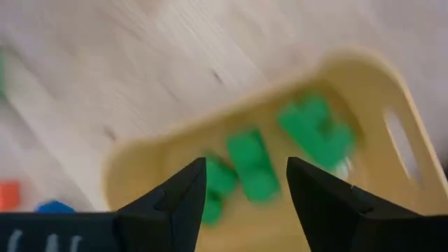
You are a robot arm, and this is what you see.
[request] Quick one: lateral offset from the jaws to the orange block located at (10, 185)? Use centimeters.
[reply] From here, 26.2 centimeters to the left.
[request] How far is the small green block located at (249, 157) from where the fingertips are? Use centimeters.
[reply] 7.4 centimeters from the fingertips.
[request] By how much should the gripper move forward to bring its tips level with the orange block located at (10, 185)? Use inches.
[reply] It's 4.9 inches.
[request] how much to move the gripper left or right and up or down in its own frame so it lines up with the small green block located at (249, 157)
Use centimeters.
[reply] You'd move 0.9 centimeters to the right and 3.0 centimeters down.
